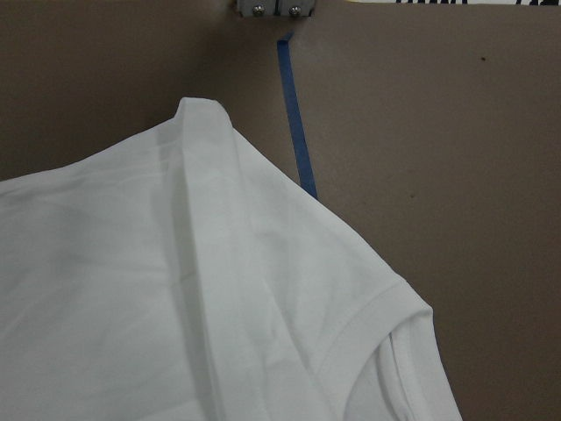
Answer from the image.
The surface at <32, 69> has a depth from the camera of 12.0 in.
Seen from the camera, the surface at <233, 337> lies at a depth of 8.8 in.
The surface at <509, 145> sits 12.8 in from the camera.
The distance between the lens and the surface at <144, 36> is 13.2 in.
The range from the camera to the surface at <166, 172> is 10.8 in.
